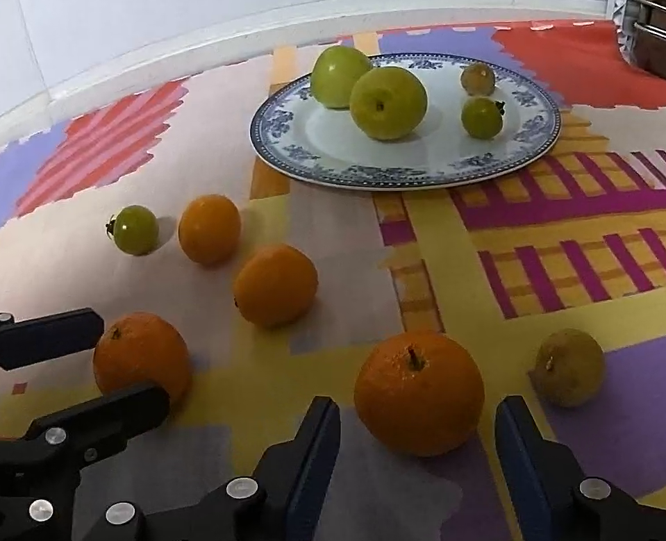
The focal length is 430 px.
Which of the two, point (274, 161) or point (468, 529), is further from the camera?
point (274, 161)

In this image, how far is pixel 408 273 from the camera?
189mm

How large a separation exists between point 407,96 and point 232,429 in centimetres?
20.4

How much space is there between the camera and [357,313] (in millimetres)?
178

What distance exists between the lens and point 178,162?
30.9 centimetres

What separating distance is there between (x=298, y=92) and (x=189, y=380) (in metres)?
0.255

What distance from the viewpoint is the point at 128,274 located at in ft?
0.744

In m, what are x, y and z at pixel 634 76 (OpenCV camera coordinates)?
(0.288, -0.203, 0.317)

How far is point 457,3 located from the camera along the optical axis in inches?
15.85

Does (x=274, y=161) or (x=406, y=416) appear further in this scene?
(x=274, y=161)

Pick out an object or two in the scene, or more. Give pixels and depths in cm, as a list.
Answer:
- patterned cloth (653, 383): 12.6 cm
- plate (300, 155): 25.9 cm

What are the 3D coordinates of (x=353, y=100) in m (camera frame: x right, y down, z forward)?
(0.010, -0.108, 0.257)

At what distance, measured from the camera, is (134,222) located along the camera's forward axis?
0.738 ft

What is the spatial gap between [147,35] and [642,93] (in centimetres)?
53.2

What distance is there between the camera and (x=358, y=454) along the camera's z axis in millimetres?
135

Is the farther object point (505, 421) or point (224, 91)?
point (224, 91)

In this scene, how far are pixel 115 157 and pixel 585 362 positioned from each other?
38.7cm

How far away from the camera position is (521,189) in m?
0.219
